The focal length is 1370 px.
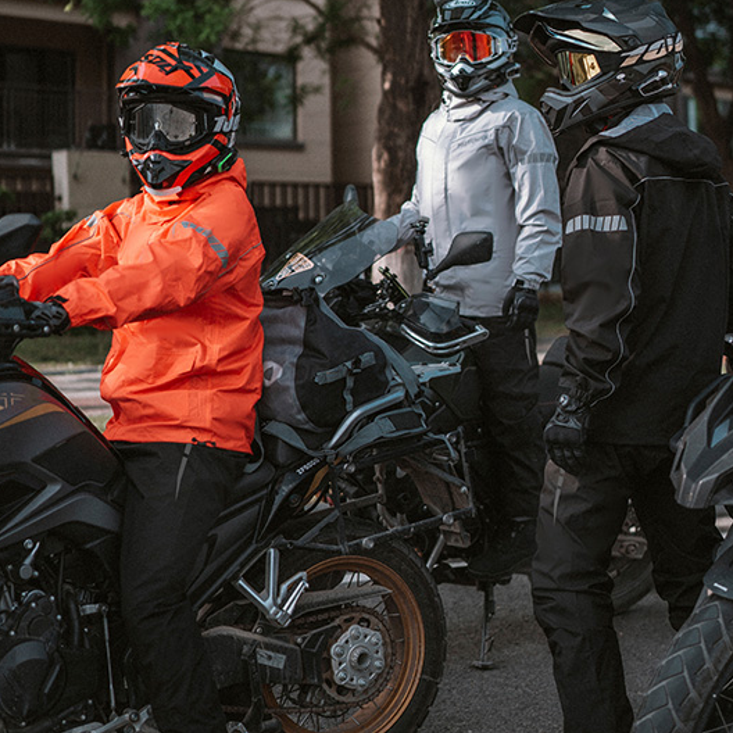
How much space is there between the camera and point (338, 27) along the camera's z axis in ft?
73.4

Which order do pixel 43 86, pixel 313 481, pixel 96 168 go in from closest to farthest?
pixel 313 481, pixel 96 168, pixel 43 86

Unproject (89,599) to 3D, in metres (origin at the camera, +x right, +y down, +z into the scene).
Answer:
(-0.67, 0.56, 3.29)

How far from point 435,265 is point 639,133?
1.20 metres

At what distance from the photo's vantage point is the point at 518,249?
16.3ft

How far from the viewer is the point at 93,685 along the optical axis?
3257mm

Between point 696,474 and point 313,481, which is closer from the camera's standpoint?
point 696,474

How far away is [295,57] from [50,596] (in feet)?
65.0

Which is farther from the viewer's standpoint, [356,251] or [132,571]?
[356,251]

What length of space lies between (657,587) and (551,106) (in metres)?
1.37

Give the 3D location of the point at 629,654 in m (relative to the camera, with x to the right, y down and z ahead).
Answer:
(0.96, 1.06, 5.00)

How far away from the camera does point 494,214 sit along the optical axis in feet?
16.9

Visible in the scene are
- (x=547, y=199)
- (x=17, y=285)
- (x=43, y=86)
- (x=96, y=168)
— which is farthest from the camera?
(x=43, y=86)

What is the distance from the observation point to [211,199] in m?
3.36

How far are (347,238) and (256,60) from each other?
73.9 ft

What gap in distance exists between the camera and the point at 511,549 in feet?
16.2

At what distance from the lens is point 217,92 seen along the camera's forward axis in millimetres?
3358

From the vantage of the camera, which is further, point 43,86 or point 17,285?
point 43,86

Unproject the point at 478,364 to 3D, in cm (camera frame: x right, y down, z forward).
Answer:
(41, -1, 498)

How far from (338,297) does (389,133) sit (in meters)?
7.60

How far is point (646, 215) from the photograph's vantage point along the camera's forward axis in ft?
11.1

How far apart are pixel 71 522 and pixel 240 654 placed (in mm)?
612

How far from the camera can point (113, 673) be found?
3.32m
